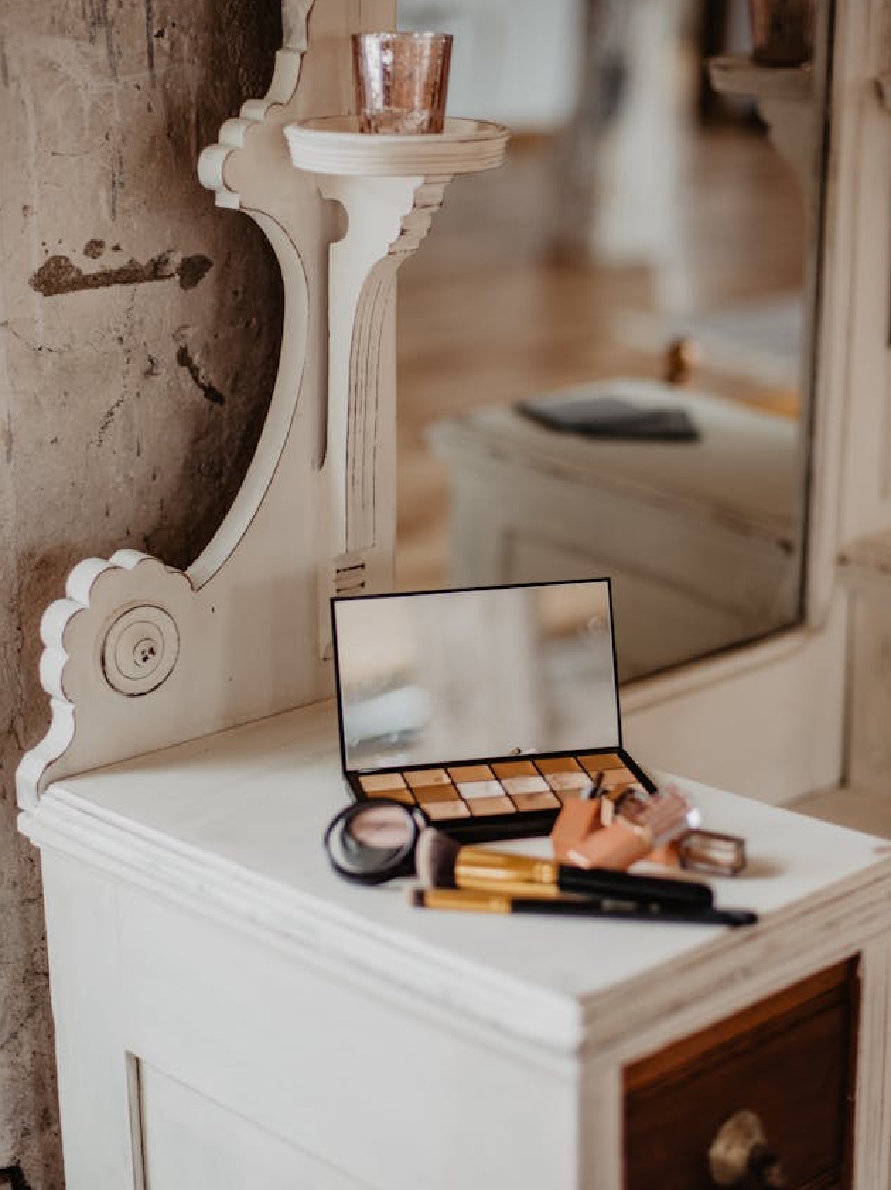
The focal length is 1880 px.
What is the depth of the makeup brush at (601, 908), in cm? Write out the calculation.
Edge pixels: (409, 899), (758, 919)
True size across the view ≈ 23.5 cm
Size in the image = √((758 − 409)² + (919 − 899)²) = 350 px
Depth = focal length × true size / size in the image = 1880 × 23.5 / 350 = 126.2 cm
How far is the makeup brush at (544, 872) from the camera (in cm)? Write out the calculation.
Edge pixels: (415, 857), (709, 887)
True size across the view ≈ 20.1 cm
Size in the image = √((709 − 415)² + (887 − 857)²) = 296 px
Depth = focal length × true size / size in the image = 1880 × 20.1 / 296 = 127.7 cm
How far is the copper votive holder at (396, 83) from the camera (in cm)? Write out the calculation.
Edge pixels: (402, 31), (402, 135)
True size across the view ≈ 7.9 cm
Size in the image = 135 − 31 = 104 px
Depth = focal length × true size / size in the image = 1880 × 7.9 / 104 = 142.8 cm
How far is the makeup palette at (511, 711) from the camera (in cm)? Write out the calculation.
Edge pixels: (343, 779), (650, 779)
True size across the view ≈ 24.5 cm
Size in the image = 650 − 343 = 307 px
Depth = focal length × true size / size in the image = 1880 × 24.5 / 307 = 150.0 cm
